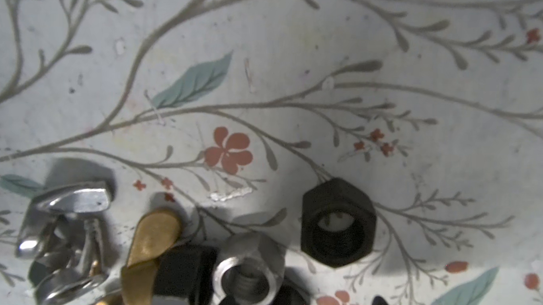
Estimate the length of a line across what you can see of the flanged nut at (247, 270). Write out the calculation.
True size ≈ 2.3 cm
Endpoints: (216, 262), (282, 279)
Apparent size = sqrt((282 - 216)^2 + (279 - 262)^2) = 68 px
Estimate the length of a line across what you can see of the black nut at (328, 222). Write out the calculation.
True size ≈ 2.3 cm
Endpoints: (302, 221), (375, 224)
Apparent size = sqrt((375 - 302)^2 + (224 - 221)^2) = 73 px
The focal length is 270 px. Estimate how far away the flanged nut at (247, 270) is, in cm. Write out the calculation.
Depth = focal length * true size / apparent size = 270 * 2.3 / 68 = 9.1 cm
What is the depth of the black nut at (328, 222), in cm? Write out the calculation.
Depth = focal length * true size / apparent size = 270 * 2.3 / 73 = 8.5 cm
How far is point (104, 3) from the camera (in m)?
0.08
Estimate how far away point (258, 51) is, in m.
0.08
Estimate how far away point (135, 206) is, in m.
0.10
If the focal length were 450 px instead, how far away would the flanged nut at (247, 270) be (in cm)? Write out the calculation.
Depth = focal length * true size / apparent size = 450 * 2.3 / 68 = 15.2 cm
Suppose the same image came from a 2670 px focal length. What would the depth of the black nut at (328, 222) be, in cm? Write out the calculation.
Depth = focal length * true size / apparent size = 2670 * 2.3 / 73 = 84.1 cm
